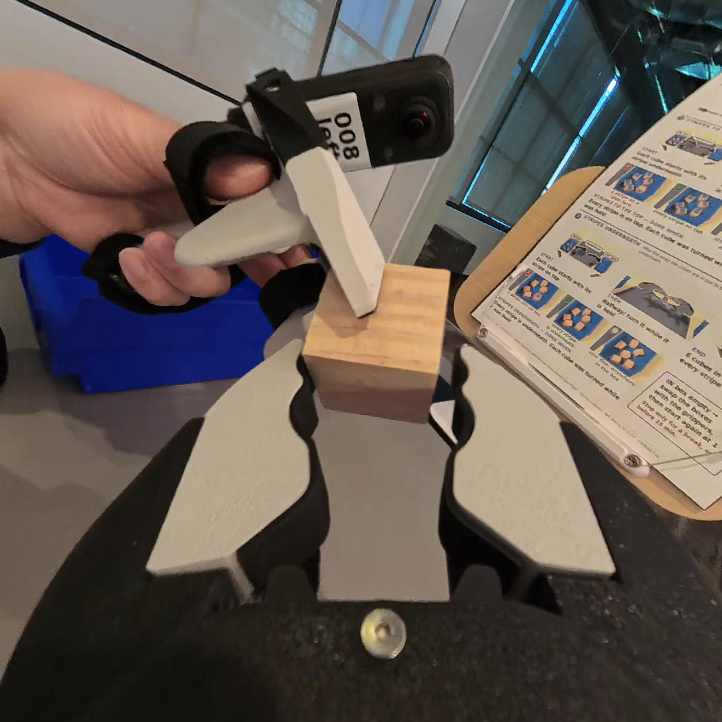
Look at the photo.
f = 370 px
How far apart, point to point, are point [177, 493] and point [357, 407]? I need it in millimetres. 66 millimetres.
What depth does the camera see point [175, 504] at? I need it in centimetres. 7.1 centimetres.
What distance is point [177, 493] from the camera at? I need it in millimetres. 73 millimetres.
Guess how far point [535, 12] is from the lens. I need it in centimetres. 281.0 centimetres.
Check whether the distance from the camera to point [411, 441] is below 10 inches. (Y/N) N.
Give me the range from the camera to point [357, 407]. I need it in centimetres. 12.9 centimetres.
